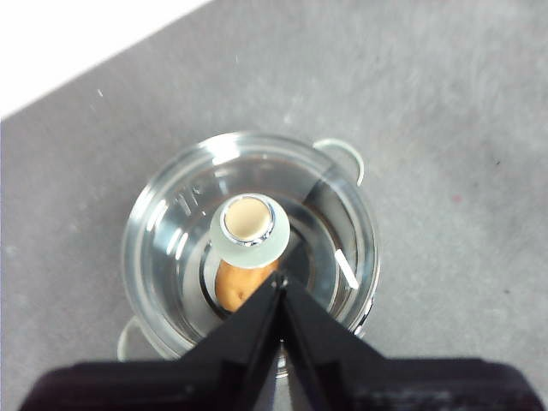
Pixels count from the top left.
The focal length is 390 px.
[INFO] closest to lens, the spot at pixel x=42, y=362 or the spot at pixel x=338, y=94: the spot at pixel x=42, y=362
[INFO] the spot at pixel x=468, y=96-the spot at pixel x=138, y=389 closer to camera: the spot at pixel x=138, y=389
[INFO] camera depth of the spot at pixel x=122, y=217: 52.9 cm
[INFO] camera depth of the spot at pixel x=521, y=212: 53.1 cm
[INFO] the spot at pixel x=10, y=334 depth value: 47.0 cm
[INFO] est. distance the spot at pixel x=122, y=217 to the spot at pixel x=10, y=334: 18.7 cm
